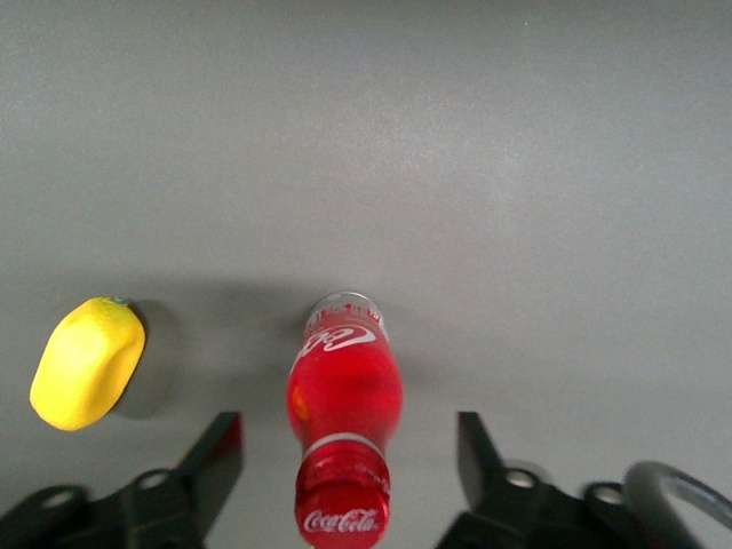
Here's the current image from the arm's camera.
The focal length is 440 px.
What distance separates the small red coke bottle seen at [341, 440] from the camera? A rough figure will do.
approx. 13 centimetres
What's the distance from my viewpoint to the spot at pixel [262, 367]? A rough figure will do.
approx. 29 centimetres
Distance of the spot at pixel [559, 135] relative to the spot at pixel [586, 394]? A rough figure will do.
approx. 18 centimetres
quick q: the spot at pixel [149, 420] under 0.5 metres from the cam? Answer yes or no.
yes
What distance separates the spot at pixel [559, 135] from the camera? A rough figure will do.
approx. 28 centimetres
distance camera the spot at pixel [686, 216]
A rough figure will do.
approx. 30 centimetres
